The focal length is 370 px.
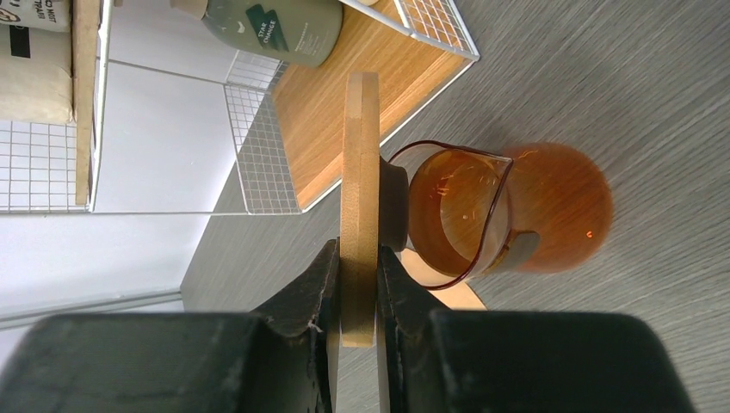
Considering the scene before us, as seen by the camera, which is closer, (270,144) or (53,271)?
(270,144)

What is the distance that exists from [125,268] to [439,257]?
0.932m

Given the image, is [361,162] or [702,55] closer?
[361,162]

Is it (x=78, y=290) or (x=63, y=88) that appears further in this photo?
(x=78, y=290)

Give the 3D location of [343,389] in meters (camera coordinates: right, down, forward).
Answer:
(-0.028, 0.220, 0.449)

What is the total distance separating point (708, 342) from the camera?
7.77 inches

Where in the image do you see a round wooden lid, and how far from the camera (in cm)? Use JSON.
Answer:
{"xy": [361, 206], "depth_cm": 11.6}

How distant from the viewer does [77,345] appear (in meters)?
0.032

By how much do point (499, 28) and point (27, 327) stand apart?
113.4cm

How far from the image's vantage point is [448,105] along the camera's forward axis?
322mm

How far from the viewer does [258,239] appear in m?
0.625

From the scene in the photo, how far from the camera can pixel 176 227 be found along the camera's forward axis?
2.720ft

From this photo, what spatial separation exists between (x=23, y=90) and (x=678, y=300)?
1.586 ft

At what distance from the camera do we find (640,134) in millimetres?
218

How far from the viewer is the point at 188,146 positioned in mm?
645

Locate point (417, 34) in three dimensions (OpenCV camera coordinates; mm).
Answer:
(33, -115, 246)

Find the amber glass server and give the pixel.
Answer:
(508,210)

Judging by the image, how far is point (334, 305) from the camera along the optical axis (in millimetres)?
93

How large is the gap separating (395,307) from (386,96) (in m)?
0.307
